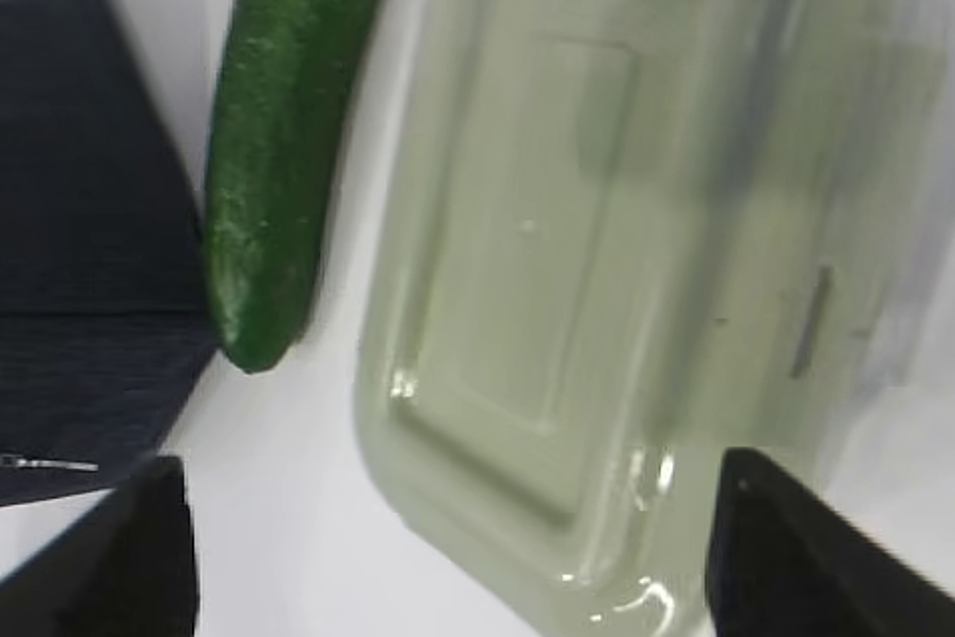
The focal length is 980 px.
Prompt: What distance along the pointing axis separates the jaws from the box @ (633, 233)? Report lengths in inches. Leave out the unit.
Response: 2.2

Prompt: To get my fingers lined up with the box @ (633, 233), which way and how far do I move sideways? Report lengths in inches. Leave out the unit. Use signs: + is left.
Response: -1.3

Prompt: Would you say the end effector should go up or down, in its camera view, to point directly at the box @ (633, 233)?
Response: up

